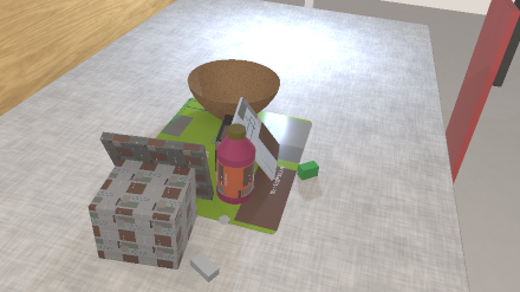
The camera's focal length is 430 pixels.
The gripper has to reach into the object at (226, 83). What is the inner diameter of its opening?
204 mm

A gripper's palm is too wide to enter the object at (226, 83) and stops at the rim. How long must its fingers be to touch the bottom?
87 mm

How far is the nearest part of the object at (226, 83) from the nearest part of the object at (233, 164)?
128 mm

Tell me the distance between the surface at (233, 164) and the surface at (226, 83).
375 mm

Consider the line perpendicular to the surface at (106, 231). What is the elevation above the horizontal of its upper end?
0°

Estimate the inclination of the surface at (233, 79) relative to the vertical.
36°

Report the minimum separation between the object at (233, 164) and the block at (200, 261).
121 mm

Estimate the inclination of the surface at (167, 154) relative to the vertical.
21°

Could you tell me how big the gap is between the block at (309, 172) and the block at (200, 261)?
251 mm

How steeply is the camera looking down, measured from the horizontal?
37°

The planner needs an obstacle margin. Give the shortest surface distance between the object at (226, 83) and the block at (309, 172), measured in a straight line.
157 mm

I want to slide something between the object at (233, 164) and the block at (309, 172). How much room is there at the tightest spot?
97 mm

